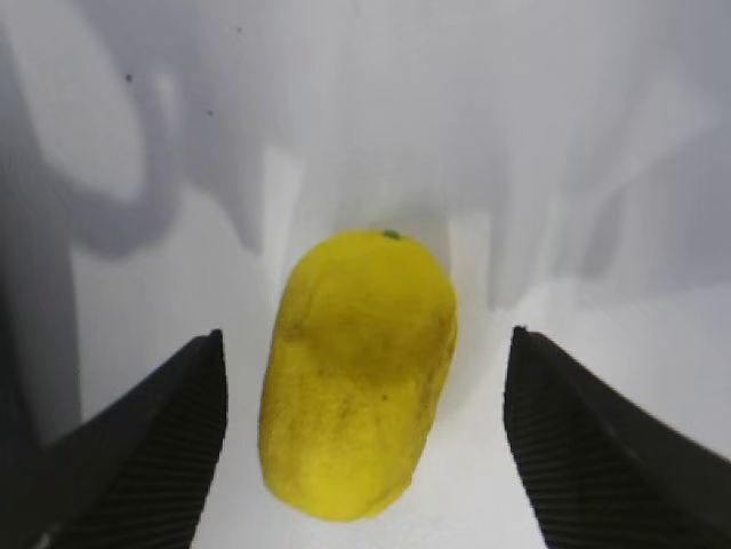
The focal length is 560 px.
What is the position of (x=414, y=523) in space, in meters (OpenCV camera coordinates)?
(0.014, 0.080, 0.168)

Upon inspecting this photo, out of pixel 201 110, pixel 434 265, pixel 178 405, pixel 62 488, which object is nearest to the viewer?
pixel 62 488

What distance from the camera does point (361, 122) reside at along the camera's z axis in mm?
159

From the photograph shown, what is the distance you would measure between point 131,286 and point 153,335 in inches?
0.69

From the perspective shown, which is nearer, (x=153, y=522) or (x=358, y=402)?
(x=153, y=522)

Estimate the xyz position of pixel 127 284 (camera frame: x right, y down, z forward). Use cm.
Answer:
(-7.9, 1.0, 18.4)

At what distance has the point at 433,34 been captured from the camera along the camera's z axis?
5.96 inches

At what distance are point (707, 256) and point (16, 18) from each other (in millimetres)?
220

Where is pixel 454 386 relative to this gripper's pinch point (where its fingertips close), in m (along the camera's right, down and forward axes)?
(0.026, 0.012, 0.038)

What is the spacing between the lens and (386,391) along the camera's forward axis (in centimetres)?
11.5

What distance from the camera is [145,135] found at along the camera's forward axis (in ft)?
0.586

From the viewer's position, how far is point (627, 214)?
0.142m

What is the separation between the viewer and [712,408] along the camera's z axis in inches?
5.62

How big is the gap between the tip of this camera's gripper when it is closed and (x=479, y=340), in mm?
47

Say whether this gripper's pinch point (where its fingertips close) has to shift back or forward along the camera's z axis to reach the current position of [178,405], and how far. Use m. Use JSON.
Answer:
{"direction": "back", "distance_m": 0.027}

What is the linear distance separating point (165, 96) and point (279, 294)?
0.072m

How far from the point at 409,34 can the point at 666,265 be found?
90 millimetres

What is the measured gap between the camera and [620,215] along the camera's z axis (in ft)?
0.469

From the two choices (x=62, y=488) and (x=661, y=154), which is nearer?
(x=62, y=488)

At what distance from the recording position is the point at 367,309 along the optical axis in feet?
0.379

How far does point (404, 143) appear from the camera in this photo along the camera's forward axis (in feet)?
0.510

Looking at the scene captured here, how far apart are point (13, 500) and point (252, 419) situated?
115mm

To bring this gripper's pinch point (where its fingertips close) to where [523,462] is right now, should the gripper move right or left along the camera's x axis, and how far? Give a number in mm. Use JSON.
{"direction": "right", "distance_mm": 32}

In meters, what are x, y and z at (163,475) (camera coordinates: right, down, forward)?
(-0.032, 0.035, 0.089)

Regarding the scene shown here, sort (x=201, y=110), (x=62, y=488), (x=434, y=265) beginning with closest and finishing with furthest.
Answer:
(x=62, y=488) → (x=434, y=265) → (x=201, y=110)

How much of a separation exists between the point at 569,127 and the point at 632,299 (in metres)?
0.047

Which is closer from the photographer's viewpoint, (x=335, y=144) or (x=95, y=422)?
(x=95, y=422)
